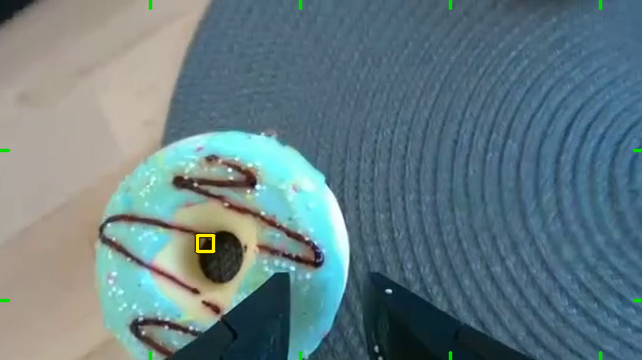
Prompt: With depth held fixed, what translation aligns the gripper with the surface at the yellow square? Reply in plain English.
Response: 3.5 centimeters left and 0.3 centimeters up to line up with the surface at the yellow square.

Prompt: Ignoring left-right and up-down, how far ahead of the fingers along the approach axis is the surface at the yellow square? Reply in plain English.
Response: Roughly 2.6 centimeters.

